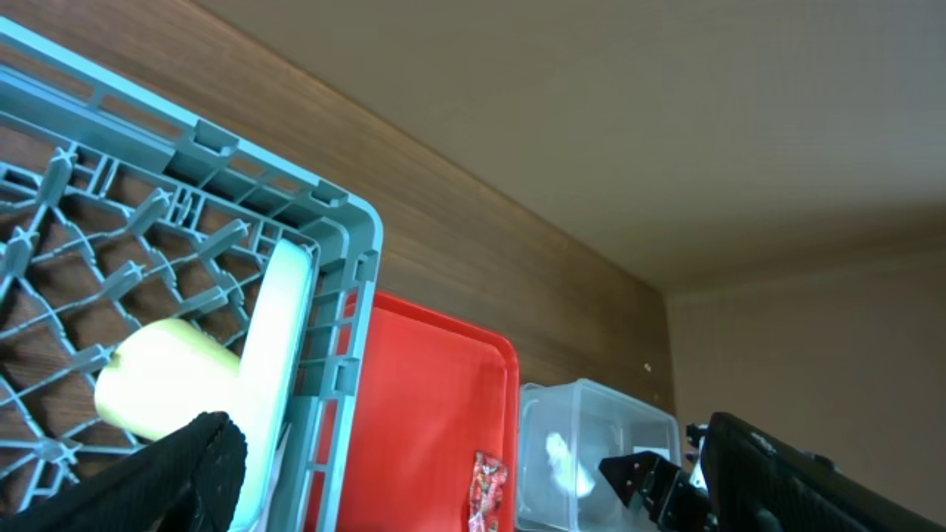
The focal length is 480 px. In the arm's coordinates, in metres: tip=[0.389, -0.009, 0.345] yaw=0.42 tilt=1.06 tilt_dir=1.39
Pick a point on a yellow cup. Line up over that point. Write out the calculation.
Yellow cup: pixel (169, 377)
Where the gripper would land: (110, 433)
Offset right in the image ≈ 0.012 m
Offset up in the image ≈ 0.033 m
Image right, in the arm's axes = (cos(yaw), sin(yaw)) = (cos(0.42), sin(0.42)) = (0.913, 0.408)
Image up, in the arm's axes = (-sin(yaw), cos(yaw)) = (-0.408, 0.913)
Move = offset right * image right + offset up * image up = 0.012 * (0.913, 0.408) + 0.033 * (-0.408, 0.913) = (-0.003, 0.035) m
Target = tip + move = (0.389, -0.009) + (-0.003, 0.035) = (0.386, 0.026) m
Distance to move = sqrt((-0.003)^2 + 0.035^2) = 0.035 m
Lined up before the move (within 0.02 m)? 0.035 >= 0.02, so no
